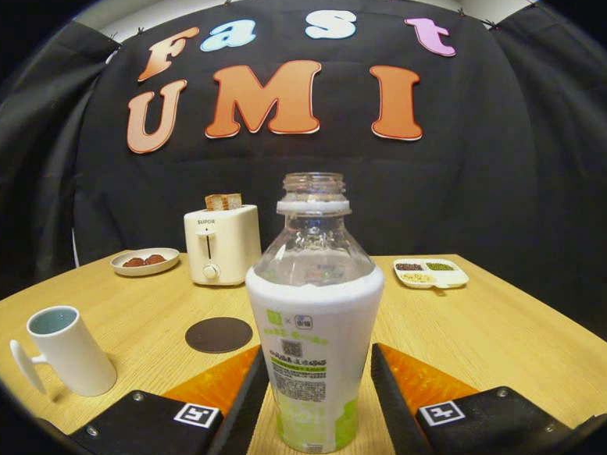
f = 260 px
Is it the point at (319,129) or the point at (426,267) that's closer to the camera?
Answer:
the point at (426,267)
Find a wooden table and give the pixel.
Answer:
(517,342)
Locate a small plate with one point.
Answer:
(146,261)
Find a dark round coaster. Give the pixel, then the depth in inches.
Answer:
(218,334), 11.7 inches
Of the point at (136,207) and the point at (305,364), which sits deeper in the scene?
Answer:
the point at (136,207)
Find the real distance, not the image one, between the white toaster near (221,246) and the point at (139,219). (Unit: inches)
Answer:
22.0 inches
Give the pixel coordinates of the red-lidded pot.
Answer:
not in this picture
